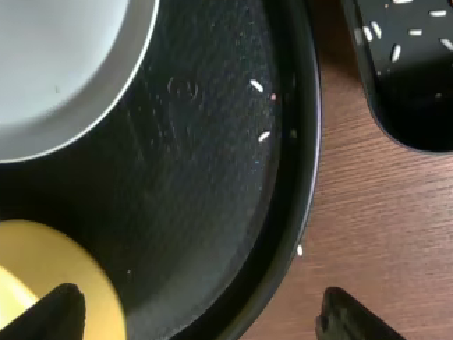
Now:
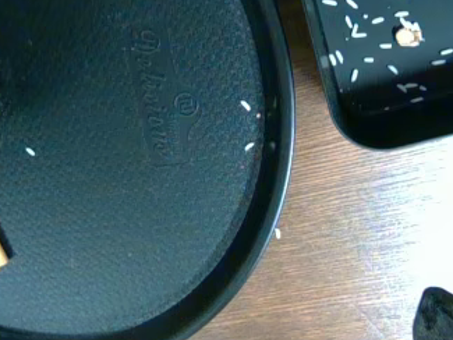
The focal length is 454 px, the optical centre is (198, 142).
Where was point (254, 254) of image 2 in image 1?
[270, 277]
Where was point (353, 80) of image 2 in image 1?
[394, 59]
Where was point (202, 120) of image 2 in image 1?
[204, 114]
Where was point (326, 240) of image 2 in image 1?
[359, 257]
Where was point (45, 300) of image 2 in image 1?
hidden
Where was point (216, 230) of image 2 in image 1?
[225, 245]
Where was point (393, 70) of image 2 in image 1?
[448, 45]
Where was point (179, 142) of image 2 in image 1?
[176, 141]
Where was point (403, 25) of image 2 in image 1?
out of view
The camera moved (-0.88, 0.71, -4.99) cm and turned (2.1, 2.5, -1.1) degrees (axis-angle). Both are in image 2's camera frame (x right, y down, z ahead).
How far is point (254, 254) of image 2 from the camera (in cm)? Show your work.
Match in image 1: (270, 277)
Lens distortion: small
Corrected for the turn = (270, 277) rotated by (-2.1, -2.5, 1.1) degrees = (248, 296)
Shift in y = 296 - 254 = 42 px
Pixels from centre = 296 - 142 = 154 px
Depth = (focal length * move down - pixels from centre * move ahead) / shift = (454 * 0.71 - 154 * (-4.99)) / 42 = (322.34 - (-768.46)) / 42 = 1090.8 / 42 = 26.0 cm
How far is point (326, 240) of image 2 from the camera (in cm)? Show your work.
Match in image 1: (359, 257)
Lens distortion: small
Corrected for the turn = (359, 257) rotated by (-2.1, -2.5, 1.1) degrees = (336, 276)
Shift in y = 276 - 240 = 36 px
Pixels from centre = 276 - 142 = 134 px
Depth = (focal length * move down - pixels from centre * move ahead) / shift = (454 * 0.71 - 134 * (-4.99)) / 36 = (322.34 - (-668.66)) / 36 = 991 / 36 = 27.5 cm
